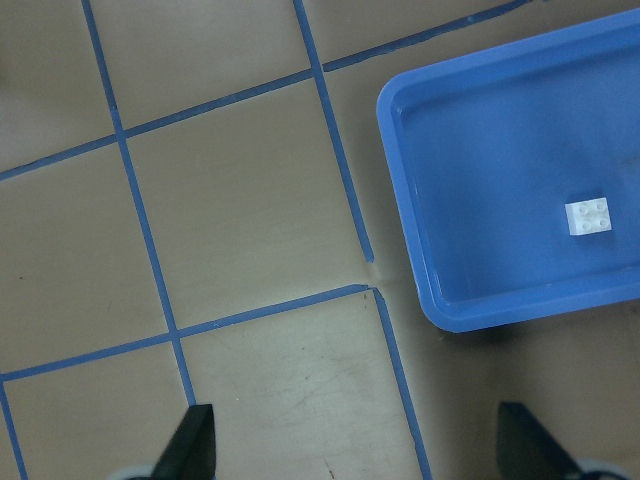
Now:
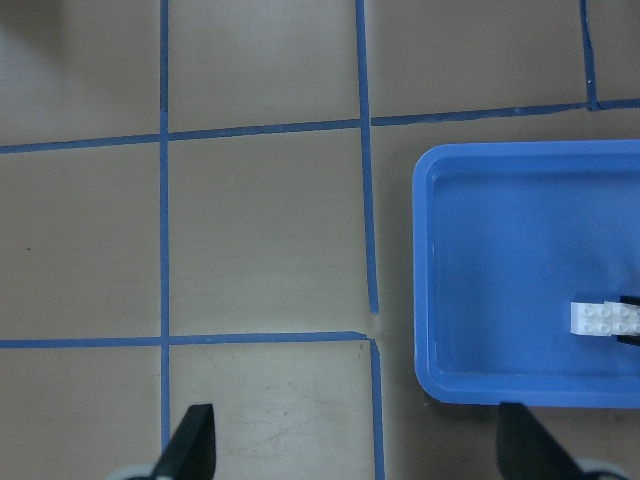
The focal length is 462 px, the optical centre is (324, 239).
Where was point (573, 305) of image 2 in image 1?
[567, 207]
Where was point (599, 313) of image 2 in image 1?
[595, 209]
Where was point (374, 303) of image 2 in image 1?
[368, 252]
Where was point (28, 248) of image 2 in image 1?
[20, 277]
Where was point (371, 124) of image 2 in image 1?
[323, 71]
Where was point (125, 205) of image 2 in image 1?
[101, 213]
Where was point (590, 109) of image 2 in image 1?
[544, 0]
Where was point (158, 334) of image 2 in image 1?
[166, 330]
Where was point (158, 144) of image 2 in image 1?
[117, 144]
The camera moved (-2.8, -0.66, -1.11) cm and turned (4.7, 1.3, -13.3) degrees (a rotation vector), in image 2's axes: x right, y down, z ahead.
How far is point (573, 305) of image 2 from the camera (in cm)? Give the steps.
Match in image 1: (567, 207)
Lens distortion: small
Corrected for the turn = (567, 207) rotated by (-4.7, -1.3, 13.3) degrees = (551, 300)
Shift in x = 551 - 573 = -22 px
Pixels from centre = 551 - 324 = 227 px
Depth = (focal length × move right - pixels from centre × move ahead) / shift = (462 × (-2.8) - 227 × (-1.11)) / (-22) = (-1293.6 - (-251.97)) / (-22) = -1041.63 / (-22) = 47.3 cm
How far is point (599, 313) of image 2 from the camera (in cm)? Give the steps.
Match in image 1: (595, 209)
Lens distortion: small
Corrected for the turn = (595, 209) rotated by (-4.7, -1.3, 13.3) degrees = (577, 308)
Shift in x = 577 - 599 = -22 px
Pixels from centre = 577 - 324 = 253 px
Depth = (focal length × move right - pixels from centre × move ahead) / shift = (462 × (-2.8) - 253 × (-1.11)) / (-22) = (-1293.6 - (-280.83)) / (-22) = -1012.77 / (-22) = 46.0 cm
